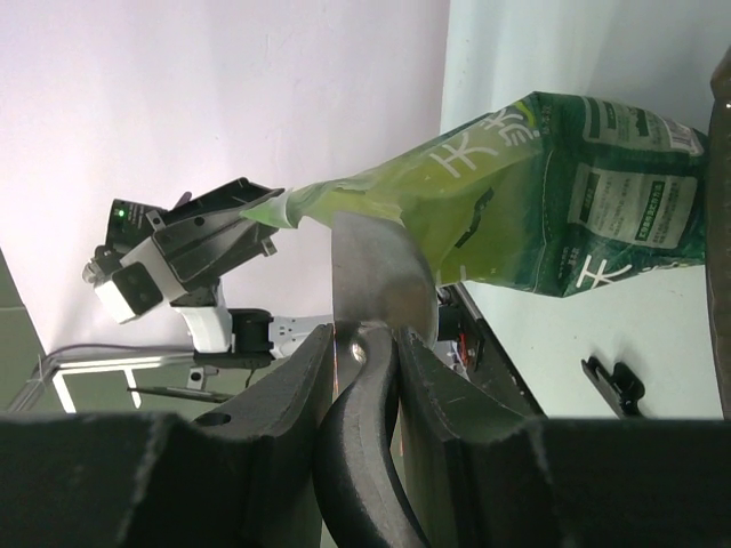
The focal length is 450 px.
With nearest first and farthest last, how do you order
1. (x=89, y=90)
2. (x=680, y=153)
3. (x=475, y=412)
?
(x=475, y=412) < (x=680, y=153) < (x=89, y=90)

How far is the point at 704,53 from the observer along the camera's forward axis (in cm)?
29.2

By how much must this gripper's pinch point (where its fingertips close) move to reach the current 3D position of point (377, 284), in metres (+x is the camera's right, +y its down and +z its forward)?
(0.004, -0.014, 0.012)

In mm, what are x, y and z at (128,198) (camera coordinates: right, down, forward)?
(-513, -167, 938)

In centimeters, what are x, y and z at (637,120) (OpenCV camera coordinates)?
(17.5, -10.2, 28.9)

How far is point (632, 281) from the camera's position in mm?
368

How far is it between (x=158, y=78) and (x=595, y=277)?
0.849 meters

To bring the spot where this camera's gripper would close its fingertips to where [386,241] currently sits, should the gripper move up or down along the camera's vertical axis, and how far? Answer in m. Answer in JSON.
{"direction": "up", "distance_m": 0.030}

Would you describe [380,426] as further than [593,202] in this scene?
No

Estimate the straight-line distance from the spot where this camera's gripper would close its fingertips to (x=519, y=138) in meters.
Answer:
0.178

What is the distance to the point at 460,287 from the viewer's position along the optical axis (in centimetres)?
80.6

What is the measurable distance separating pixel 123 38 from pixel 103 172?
0.866 feet

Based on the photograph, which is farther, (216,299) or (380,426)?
(216,299)

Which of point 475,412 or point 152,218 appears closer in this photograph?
point 475,412

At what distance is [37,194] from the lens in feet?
2.984

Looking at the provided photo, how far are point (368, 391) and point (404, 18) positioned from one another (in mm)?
896

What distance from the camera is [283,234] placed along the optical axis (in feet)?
3.331

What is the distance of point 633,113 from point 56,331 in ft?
4.080

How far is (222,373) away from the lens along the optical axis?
94.9 centimetres

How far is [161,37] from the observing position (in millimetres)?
804

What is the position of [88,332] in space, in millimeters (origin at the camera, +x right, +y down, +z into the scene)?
(-695, 138, 1090)

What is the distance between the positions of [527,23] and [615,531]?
612 mm

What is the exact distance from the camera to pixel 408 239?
0.586 feet

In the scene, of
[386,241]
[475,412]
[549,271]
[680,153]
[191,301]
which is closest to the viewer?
[475,412]

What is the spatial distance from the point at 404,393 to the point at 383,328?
3.3 centimetres

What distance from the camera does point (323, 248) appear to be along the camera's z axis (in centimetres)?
104.2

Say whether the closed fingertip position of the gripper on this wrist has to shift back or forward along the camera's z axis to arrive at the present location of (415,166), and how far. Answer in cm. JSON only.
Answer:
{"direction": "forward", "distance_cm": 10.4}
